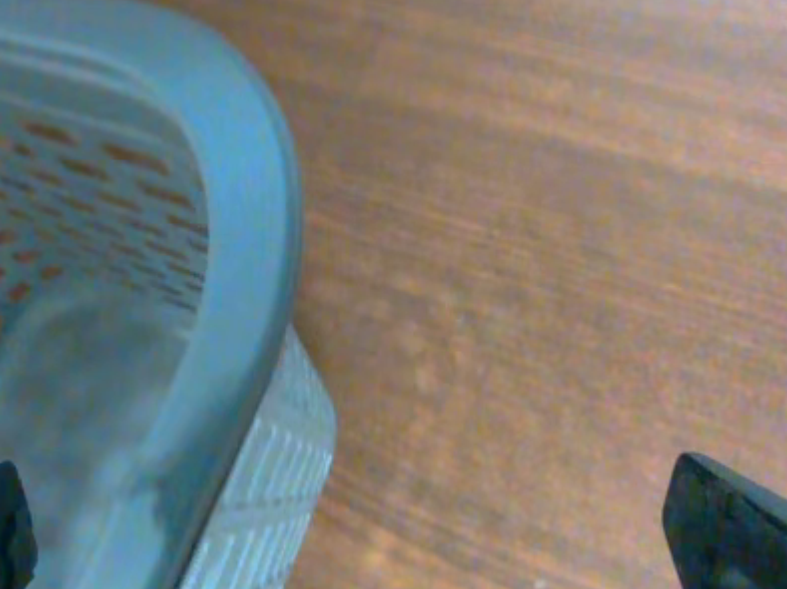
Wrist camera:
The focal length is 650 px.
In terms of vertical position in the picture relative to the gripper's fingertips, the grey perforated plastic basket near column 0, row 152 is further up.
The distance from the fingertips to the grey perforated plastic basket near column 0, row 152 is 8.8 in.
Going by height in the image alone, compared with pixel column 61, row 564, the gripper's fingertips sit higher.
